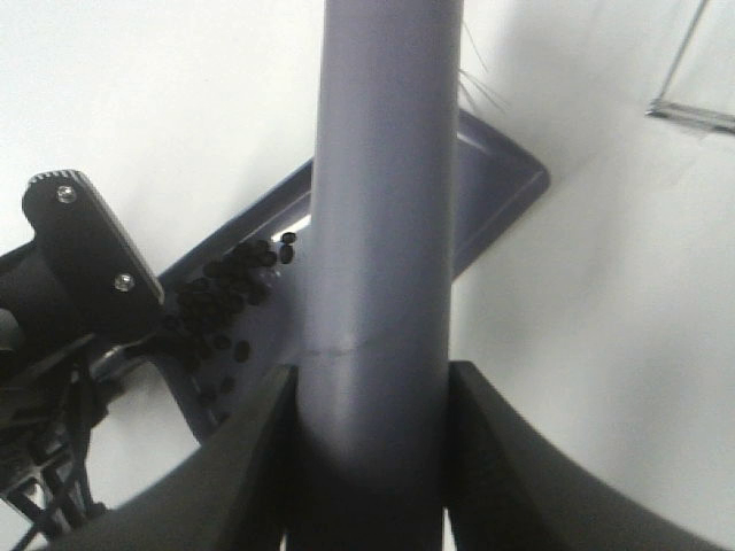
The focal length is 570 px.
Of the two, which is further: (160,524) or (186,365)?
(186,365)

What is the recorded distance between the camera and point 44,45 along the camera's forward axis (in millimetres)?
408

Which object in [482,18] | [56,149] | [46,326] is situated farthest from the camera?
[56,149]

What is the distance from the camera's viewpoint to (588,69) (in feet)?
0.942

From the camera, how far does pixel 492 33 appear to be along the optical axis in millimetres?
305

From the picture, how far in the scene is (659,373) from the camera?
0.256m

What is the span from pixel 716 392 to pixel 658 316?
3.8 cm

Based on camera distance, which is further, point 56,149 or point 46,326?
point 56,149

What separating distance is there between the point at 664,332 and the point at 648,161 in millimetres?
80

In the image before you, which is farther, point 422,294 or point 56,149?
point 56,149

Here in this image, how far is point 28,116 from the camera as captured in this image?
0.402 meters

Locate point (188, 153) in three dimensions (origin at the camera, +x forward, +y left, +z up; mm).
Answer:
(352, 109, 63)

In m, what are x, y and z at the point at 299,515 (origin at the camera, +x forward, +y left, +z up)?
(0.099, 0.012, -0.045)

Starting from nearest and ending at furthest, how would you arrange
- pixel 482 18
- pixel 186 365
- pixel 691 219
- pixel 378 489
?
pixel 378 489
pixel 691 219
pixel 482 18
pixel 186 365

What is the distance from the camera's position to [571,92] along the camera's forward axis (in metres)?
0.288

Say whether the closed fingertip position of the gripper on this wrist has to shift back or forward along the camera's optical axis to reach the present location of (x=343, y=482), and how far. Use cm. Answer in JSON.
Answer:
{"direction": "back", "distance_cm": 2.5}

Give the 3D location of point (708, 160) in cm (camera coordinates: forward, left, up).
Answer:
(26.4, -15.5, 4.3)

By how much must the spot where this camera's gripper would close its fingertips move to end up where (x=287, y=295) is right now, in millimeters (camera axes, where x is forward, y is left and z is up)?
(198, 45, 9)

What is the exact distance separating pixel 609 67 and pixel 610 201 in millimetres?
68

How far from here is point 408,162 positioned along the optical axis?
102 mm

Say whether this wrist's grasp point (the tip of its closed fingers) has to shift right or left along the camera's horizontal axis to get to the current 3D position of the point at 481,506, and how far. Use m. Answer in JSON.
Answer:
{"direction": "right", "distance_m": 0.018}

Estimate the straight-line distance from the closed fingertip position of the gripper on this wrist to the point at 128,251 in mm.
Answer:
145

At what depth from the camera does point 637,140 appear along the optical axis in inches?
10.81

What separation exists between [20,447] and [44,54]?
286 millimetres

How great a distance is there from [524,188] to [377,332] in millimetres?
208

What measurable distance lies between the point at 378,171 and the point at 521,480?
5.4 cm

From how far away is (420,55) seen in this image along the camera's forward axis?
10.6 cm
